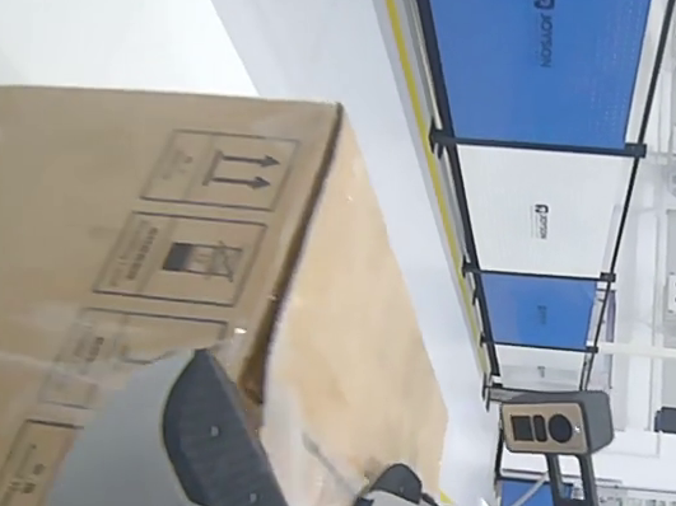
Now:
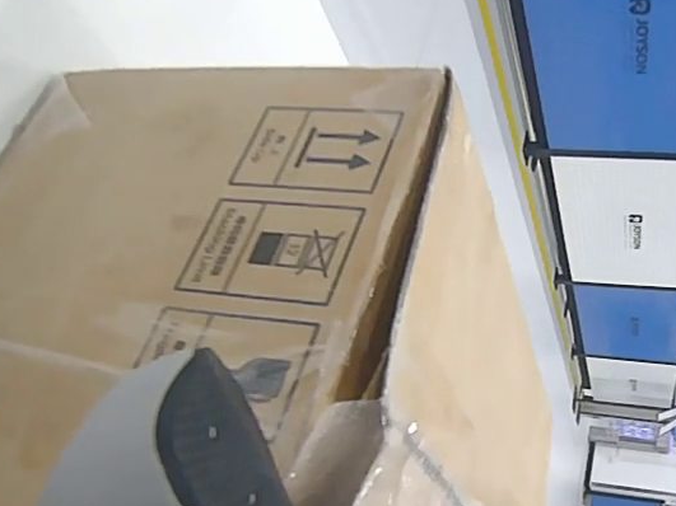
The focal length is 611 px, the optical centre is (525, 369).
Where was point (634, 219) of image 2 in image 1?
[540, 209]
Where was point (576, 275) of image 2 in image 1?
[483, 263]
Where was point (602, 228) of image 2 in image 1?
[509, 217]
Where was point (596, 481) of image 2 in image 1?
[506, 467]
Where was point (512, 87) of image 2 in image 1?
[419, 73]
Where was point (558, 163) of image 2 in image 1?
[464, 151]
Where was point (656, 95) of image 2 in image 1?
[561, 89]
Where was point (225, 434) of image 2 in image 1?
on the gripper
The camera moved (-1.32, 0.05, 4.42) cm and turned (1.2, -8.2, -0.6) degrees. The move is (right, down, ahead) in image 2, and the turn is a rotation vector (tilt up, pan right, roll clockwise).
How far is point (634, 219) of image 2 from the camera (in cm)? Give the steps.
In image 1: (540, 209)
Lens distortion: small
Without the rotation = (540, 209) rotated by (-1.2, 8.2, 0.6) degrees = (630, 221)
Shift in x = 630 − 634 = -4 px, too small to triangulate
Estimated depth ≈ 375.5 cm
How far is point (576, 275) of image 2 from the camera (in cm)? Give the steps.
In image 1: (483, 263)
Lens distortion: small
Without the rotation = (483, 263) rotated by (-1.2, 8.2, 0.6) degrees = (572, 276)
Shift in x = 572 − 576 = -4 px, too small to triangulate
Estimated depth ≈ 442.4 cm
